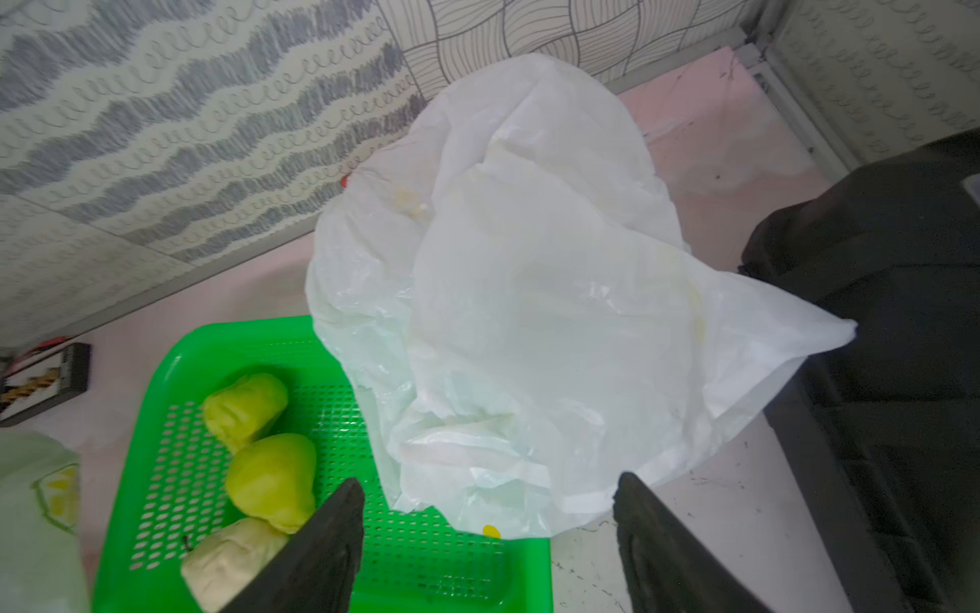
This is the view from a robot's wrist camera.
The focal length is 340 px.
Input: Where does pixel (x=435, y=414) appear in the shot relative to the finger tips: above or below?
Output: Pixel (x=435, y=414) appears above the finger tips in the shot.
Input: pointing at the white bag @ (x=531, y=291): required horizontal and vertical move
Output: To point right at the white bag, I need to shift 2.3 cm right and 1.1 cm up.
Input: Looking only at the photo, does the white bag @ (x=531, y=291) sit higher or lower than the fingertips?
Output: In the photo, the white bag @ (x=531, y=291) appears higher than the fingertips.
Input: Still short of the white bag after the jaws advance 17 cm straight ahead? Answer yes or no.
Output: No.
